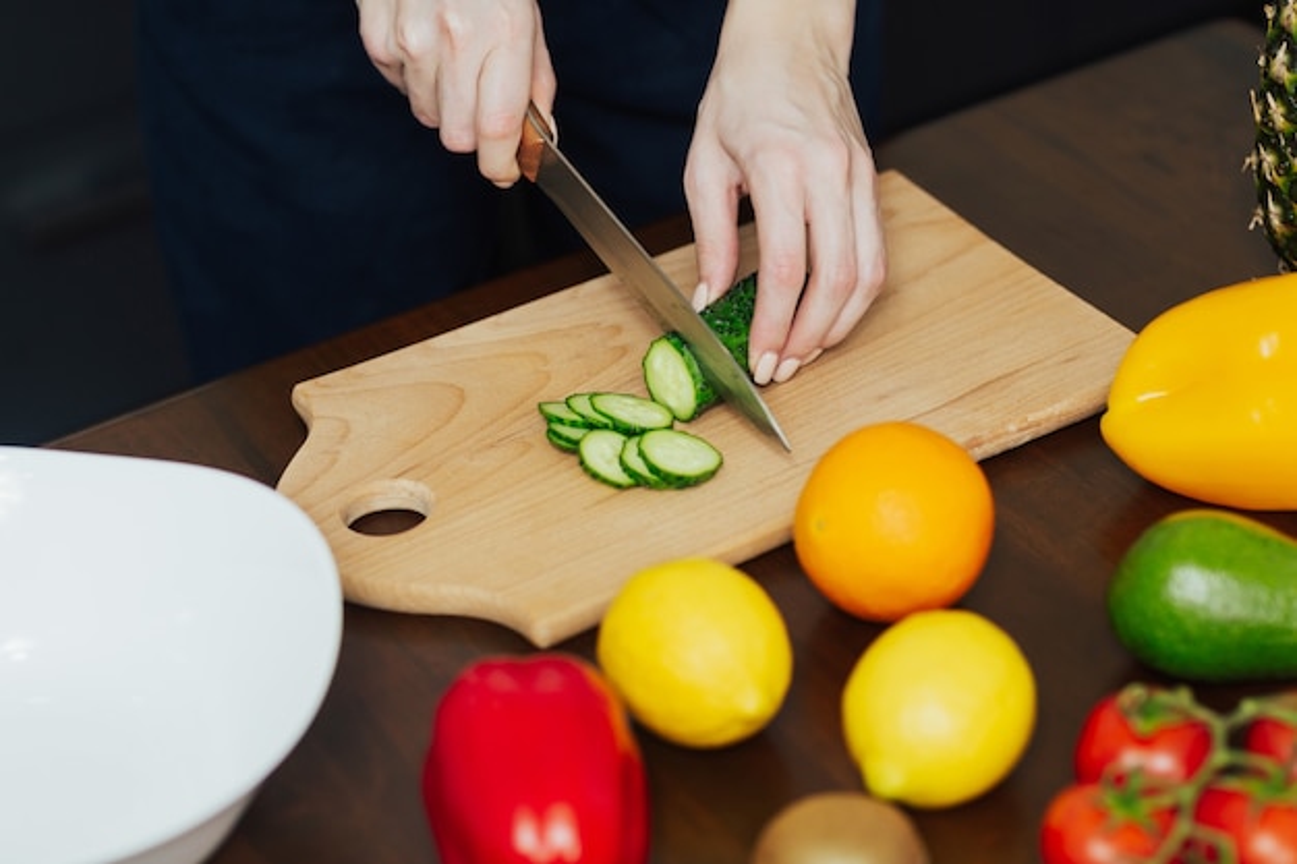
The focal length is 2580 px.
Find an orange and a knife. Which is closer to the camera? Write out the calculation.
Orange: at (894, 521), depth ≈ 99.5 cm
Knife: at (639, 270), depth ≈ 117.4 cm
Comparison: 99.5 < 117.4
Closer: orange
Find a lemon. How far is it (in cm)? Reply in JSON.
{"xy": [939, 709], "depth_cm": 92.5}
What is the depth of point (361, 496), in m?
1.12
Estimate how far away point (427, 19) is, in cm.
117.9
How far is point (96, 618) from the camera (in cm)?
103.0
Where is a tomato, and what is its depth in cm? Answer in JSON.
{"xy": [1144, 736], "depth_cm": 90.4}
